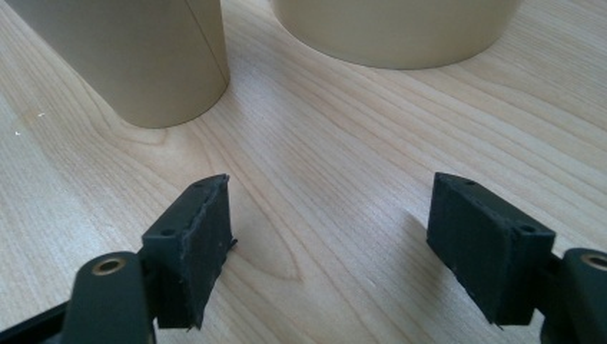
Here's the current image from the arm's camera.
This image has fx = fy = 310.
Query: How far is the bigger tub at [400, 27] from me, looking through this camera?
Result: 5.0 in
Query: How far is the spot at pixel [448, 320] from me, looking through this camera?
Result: 3.6 in
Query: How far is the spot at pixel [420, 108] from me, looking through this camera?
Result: 5.3 in
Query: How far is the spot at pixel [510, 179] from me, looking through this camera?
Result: 4.6 in
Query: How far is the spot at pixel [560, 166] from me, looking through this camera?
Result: 4.7 in
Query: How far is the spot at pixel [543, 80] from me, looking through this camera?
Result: 5.5 in
